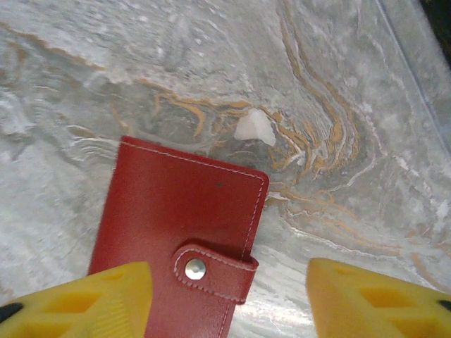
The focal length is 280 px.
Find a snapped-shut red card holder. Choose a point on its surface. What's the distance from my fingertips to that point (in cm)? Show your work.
Where the fingertips would meet: pixel (229, 273), depth ≈ 9.3 cm
Snapped-shut red card holder: pixel (179, 207), depth ≈ 13.2 cm
Ahead = object depth - fingertip depth = 13.2 - 9.3 = 3.9 cm
Right of the fingertips ≈ -2.4 cm
Down from the fingertips ≈ -1.7 cm
Distance = sqrt(ahead^2 + right^2 + down^2) = sqrt(3.9^2 + (-2.4)^2 + (-1.7)^2) = 4.9 cm
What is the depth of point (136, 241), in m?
0.135
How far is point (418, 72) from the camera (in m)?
0.137
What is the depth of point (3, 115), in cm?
15.1
